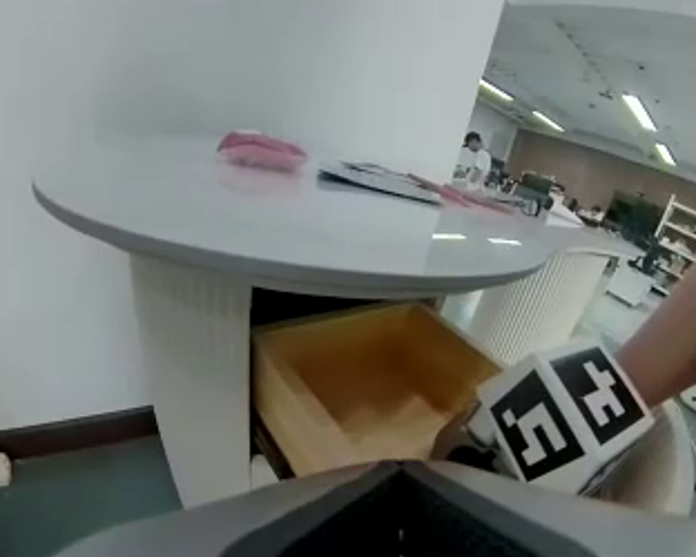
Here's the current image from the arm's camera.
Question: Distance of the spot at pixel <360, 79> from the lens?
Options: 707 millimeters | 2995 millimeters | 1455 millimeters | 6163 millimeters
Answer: 707 millimeters

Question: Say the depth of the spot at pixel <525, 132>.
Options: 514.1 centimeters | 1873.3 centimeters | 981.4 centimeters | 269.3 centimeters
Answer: 514.1 centimeters

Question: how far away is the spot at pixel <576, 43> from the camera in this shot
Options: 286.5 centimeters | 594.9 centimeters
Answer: 286.5 centimeters

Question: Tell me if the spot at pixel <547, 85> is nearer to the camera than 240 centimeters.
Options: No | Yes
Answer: No

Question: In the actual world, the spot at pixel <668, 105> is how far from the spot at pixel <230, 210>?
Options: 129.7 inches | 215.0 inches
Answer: 215.0 inches

